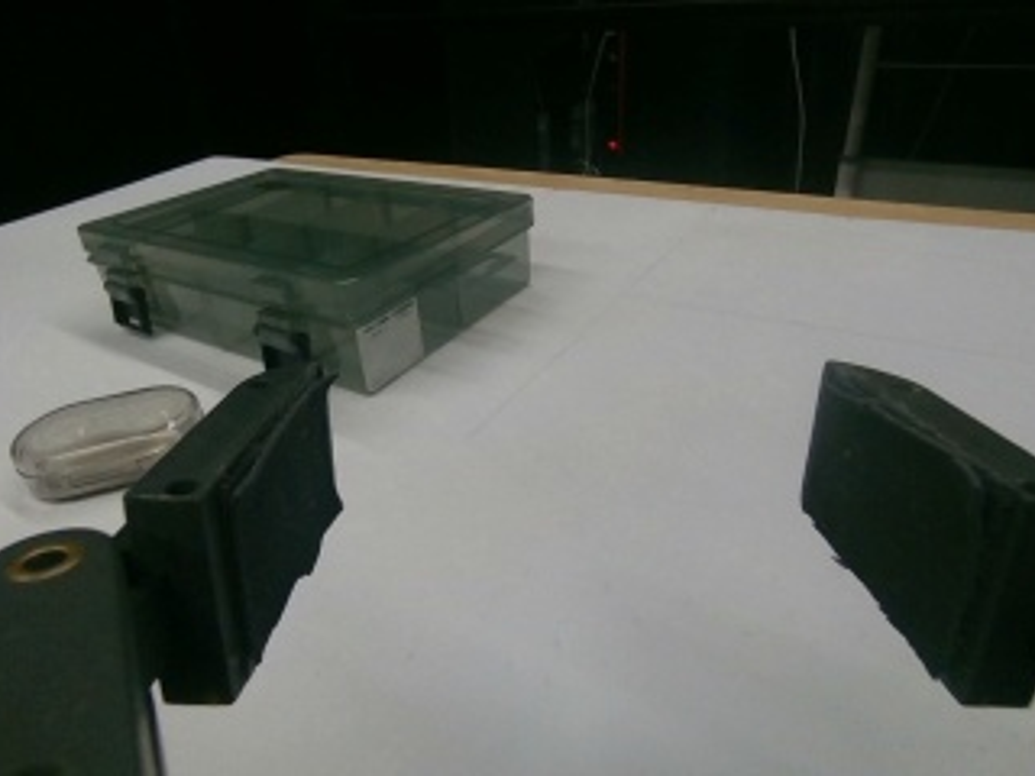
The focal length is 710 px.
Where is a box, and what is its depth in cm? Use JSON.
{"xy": [318, 266], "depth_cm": 27.6}
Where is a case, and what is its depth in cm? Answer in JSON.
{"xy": [105, 441], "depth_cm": 24.5}
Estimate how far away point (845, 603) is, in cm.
18.1
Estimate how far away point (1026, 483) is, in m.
0.07
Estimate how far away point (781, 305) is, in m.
0.33
